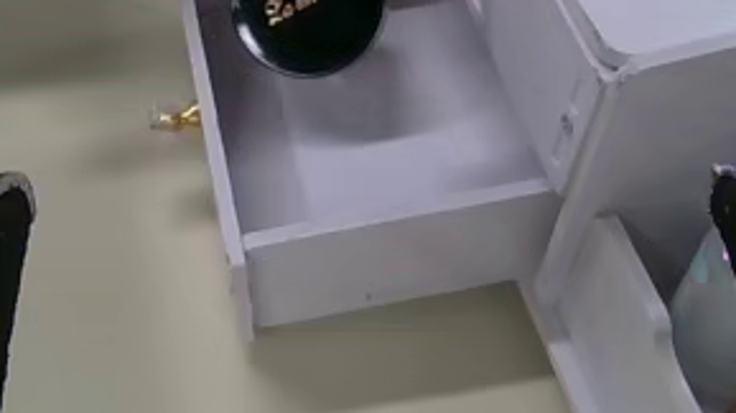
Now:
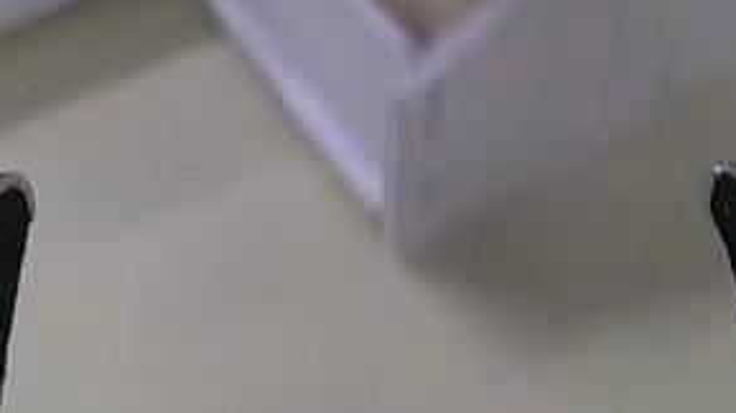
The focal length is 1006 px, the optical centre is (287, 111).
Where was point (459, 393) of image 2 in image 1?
out of view
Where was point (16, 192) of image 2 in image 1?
on the gripper
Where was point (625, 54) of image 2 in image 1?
out of view
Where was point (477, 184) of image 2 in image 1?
out of view
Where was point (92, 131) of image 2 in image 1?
out of view
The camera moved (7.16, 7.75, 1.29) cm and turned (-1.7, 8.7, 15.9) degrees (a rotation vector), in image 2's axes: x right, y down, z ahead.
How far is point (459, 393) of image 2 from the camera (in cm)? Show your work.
Match in image 1: out of view, so can't triangulate
Depth by eye ≈ 23.4 cm
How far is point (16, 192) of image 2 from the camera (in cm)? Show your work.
Match in image 1: it moves with the camera, so can't triangulate
Depth by eye ≈ 10.0 cm
